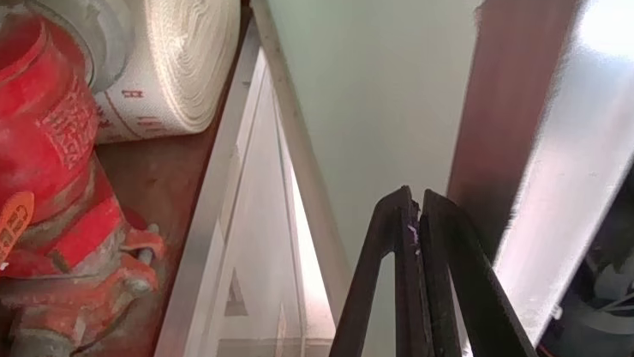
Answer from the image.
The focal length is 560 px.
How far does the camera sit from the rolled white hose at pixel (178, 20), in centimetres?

About 55.3 centimetres.

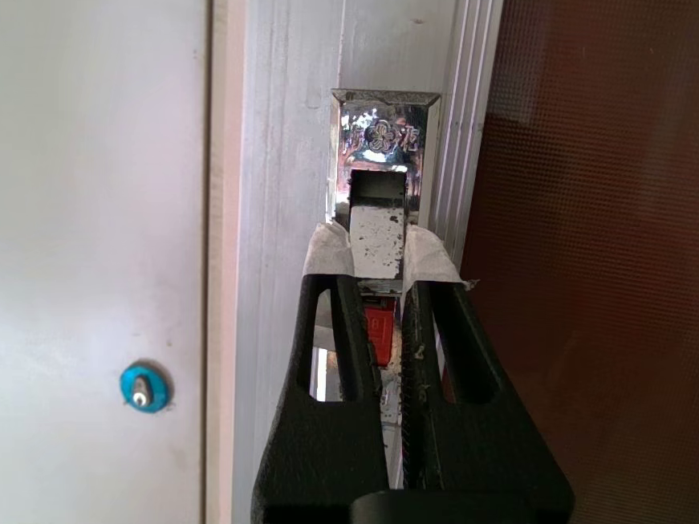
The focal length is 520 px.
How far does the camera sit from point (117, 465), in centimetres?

About 48.9 centimetres.

